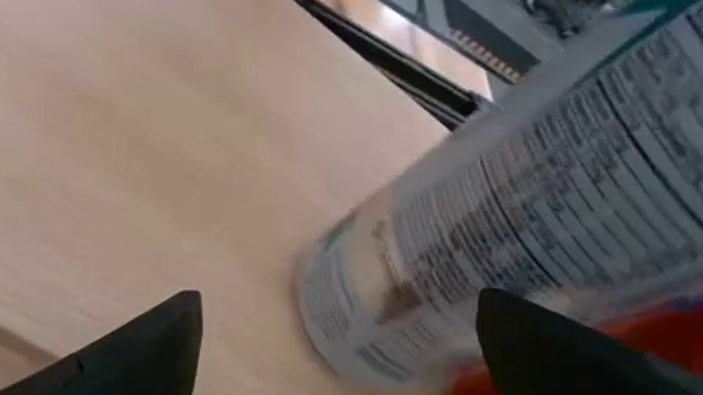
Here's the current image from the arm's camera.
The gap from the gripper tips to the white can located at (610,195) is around 0.055 meters.
